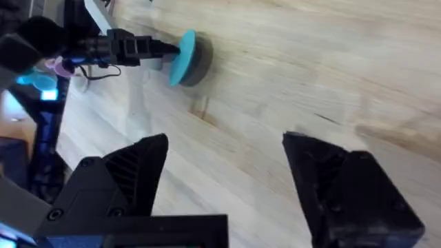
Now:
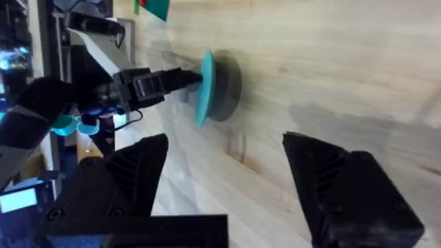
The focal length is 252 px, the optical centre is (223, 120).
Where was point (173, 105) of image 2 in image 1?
[145, 72]
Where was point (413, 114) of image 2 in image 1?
[316, 84]
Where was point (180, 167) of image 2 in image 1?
[142, 125]
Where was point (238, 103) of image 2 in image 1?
[207, 73]
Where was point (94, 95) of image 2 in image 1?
[81, 45]
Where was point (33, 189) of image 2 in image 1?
out of view
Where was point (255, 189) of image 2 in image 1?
[210, 138]
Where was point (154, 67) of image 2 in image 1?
hidden
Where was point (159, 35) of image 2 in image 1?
[142, 12]
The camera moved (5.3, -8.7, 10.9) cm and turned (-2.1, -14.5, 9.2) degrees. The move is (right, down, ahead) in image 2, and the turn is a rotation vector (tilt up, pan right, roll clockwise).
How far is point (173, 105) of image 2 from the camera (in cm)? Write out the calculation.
Same point in image 1: (145, 72)
Lens distortion: small
Without the rotation = (145, 72) rotated by (2.1, 14.5, -9.2) degrees = (204, 72)
Shift in y = 72 - 105 = -33 px
Pixels from centre = 72 - 120 = -48 px
Depth = (focal length * move down - pixels from centre * move ahead) / shift = (252 * (-8.7) - (-48) * 10.9) / (-33) = (-2192.4 - (-523.2)) / (-33) = -1669.2 / (-33) = 50.6 cm
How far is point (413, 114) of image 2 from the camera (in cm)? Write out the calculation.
Same point in image 1: (316, 84)
Lens distortion: small
Without the rotation = (316, 84) rotated by (2.1, 14.5, -9.2) degrees = (389, 47)
Shift in y = 47 - 114 = -67 px
Pixels from centre = 47 - 120 = -73 px
Depth = (focal length * move down - pixels from centre * move ahead) / shift = (252 * (-8.7) - (-73) * 10.9) / (-67) = (-2192.4 - (-795.7)) / (-67) = -1396.7 / (-67) = 20.8 cm
